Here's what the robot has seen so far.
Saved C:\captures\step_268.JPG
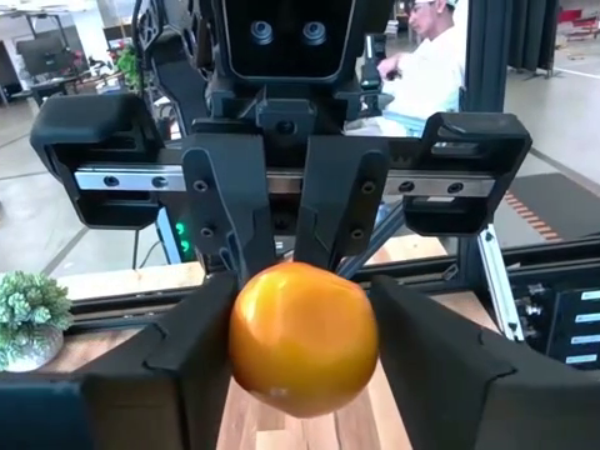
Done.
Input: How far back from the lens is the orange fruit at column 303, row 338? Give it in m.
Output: Approximately 0.08 meters.
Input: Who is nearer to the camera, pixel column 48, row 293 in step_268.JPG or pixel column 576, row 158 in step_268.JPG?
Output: Pixel column 48, row 293 in step_268.JPG.
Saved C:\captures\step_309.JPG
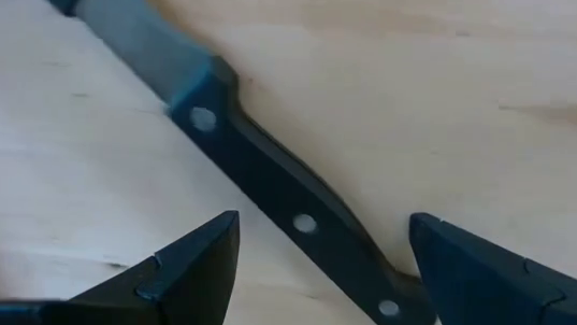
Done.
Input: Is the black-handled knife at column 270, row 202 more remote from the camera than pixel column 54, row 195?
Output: No.
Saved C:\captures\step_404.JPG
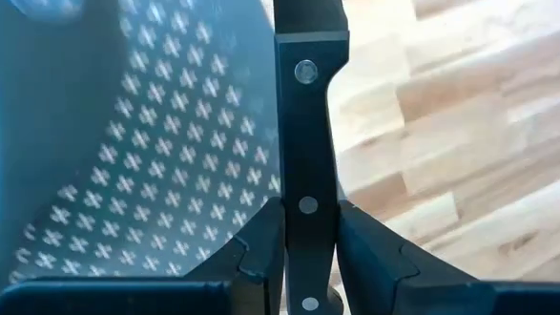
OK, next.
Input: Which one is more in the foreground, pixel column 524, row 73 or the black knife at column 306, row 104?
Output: The black knife at column 306, row 104.
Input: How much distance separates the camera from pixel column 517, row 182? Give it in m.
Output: Approximately 0.34 meters.
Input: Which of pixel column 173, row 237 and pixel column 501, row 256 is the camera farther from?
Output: Pixel column 501, row 256.
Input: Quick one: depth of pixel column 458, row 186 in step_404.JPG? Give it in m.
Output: Approximately 0.33 meters.
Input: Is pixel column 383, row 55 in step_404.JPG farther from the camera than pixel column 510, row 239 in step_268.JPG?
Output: No.
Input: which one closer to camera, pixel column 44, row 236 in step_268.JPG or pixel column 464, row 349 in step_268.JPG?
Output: Pixel column 464, row 349 in step_268.JPG.
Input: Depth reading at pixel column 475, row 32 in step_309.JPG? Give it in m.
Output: Approximately 0.08 meters.
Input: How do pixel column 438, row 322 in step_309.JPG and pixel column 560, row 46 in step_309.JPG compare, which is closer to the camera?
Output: Pixel column 560, row 46 in step_309.JPG.
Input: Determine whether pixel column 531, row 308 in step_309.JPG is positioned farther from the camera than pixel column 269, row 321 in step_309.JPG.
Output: No.
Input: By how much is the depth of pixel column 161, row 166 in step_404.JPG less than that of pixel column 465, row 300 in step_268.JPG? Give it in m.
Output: 0.47 meters.
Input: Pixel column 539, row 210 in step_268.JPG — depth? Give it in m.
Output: Approximately 2.83 meters.
